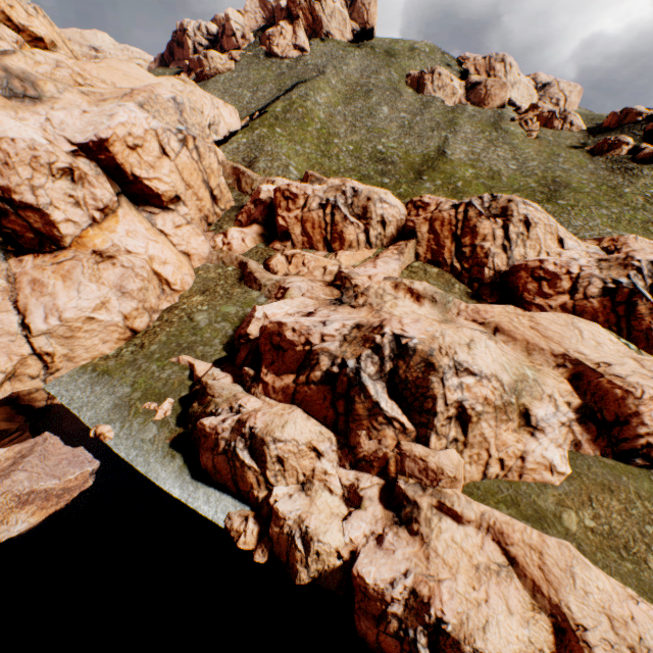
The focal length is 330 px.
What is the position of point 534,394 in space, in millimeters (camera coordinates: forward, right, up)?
(21172, 13464, -4400)

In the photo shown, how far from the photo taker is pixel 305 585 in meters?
16.3

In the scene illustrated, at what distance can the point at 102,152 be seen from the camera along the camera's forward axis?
32250 millimetres

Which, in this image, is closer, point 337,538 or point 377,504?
point 337,538

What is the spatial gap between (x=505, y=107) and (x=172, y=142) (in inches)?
3189

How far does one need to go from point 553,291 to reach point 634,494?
57.3 feet

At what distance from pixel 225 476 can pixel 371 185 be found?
5091 cm

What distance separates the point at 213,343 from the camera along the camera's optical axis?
28906 millimetres

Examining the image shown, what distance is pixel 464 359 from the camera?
19.3m

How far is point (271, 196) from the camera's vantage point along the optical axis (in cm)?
4647

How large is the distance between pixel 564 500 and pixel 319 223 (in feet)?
114

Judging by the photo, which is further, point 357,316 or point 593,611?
point 357,316

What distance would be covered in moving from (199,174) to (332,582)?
44197mm

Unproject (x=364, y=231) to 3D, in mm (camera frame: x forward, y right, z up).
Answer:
(40469, 4742, 11824)

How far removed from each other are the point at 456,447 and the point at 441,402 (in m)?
2.99

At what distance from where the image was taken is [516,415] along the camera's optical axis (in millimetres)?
20516

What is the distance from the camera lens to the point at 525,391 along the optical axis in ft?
68.9

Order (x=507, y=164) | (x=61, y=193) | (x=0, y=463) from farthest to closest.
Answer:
(x=507, y=164), (x=61, y=193), (x=0, y=463)

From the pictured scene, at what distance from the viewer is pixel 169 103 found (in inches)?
1526

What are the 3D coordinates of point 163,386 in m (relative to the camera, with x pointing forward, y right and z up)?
(25.50, -12.71, -4.66)

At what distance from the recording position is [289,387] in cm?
2167

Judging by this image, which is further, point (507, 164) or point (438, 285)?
point (507, 164)

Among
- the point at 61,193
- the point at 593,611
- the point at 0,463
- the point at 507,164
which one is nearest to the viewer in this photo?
the point at 593,611
